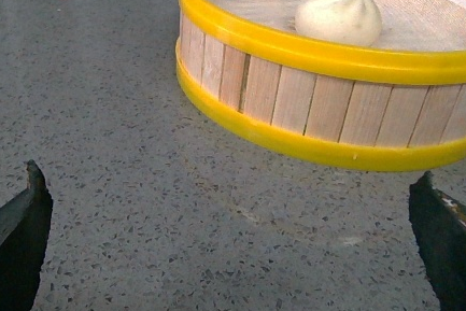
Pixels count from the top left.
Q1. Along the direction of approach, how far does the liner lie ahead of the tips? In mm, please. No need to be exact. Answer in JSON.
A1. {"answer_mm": 241}

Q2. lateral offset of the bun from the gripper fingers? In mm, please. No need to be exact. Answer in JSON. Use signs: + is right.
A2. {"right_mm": 89}

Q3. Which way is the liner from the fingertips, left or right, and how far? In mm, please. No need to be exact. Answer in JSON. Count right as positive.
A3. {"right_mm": 192}

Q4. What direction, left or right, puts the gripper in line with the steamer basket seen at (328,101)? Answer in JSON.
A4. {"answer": "right"}

